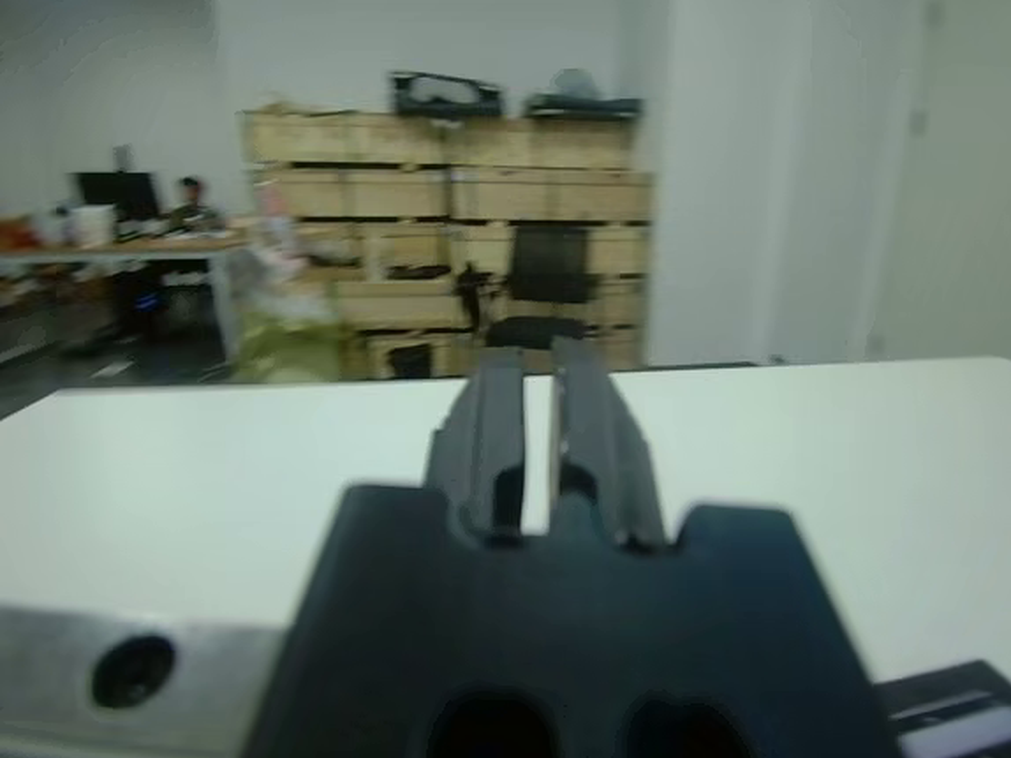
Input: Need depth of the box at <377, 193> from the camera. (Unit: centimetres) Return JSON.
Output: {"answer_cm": 251}
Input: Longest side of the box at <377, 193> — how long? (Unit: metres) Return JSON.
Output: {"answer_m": 0.47}
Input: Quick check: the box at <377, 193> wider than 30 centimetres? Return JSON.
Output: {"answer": false}
